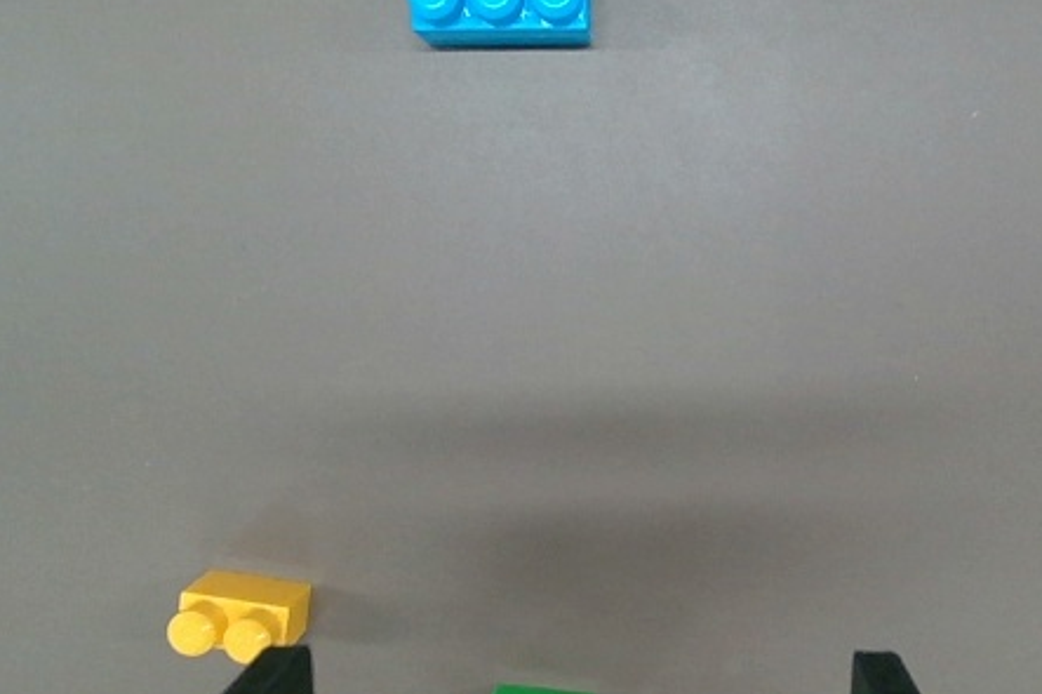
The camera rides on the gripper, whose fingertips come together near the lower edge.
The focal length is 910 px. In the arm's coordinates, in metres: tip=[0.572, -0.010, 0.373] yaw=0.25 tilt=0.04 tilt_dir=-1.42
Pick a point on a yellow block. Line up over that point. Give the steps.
Yellow block: at (248, 610)
Where the gripper would land: (630, 346)
Error right in the image ~ -0.221 m
Error up in the image ~ -0.143 m
Image right, in the arm's axes = (cos(yaw), sin(yaw)) = (cos(0.25), sin(0.25)) = (0.969, 0.247)
Image up, in the arm's axes = (-sin(yaw), cos(yaw)) = (-0.247, 0.969)
Move = error right * image right + error up * image up = -0.221 * (0.969, 0.247) + (-0.143) * (-0.247, 0.969) = (-0.179, -0.193) m
New position = tip + move = (0.572, -0.010) + (-0.179, -0.193) = (0.393, -0.203) m
Length of the move = sqrt((-0.179)**2 + (-0.193)**2) = 0.263 m
Lined up to begin with (within 0.02 m)? 0.263 >= 0.02, so no
